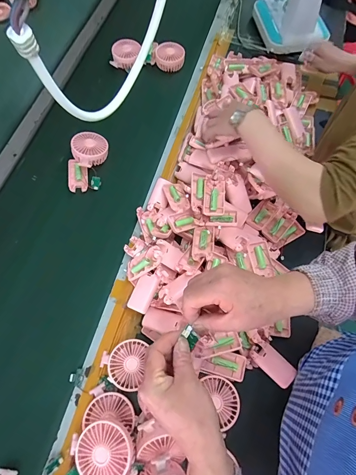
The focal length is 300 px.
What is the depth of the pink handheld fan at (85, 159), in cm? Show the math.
Edge pixels: (91, 131), (84, 192)
True size ~ 15.1 cm
Apparent size = sqrt((91 - 84)**2 + (192 - 131)**2) = 61 px
Distance = focal length * true size / apparent size = 300 * 15.1 / 61 = 74.3 cm
